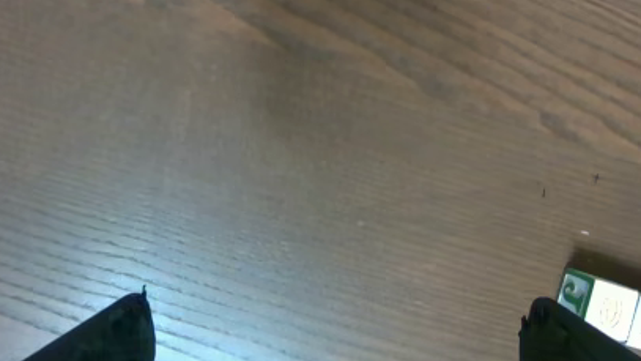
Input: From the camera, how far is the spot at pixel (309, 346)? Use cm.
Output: 29.6 cm
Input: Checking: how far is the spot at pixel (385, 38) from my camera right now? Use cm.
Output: 29.4 cm
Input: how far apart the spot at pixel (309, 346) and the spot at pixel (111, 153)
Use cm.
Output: 15.2 cm
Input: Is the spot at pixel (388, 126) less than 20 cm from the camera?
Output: no
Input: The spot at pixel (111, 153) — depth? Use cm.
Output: 27.5 cm
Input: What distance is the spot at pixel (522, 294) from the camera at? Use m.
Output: 0.314 m
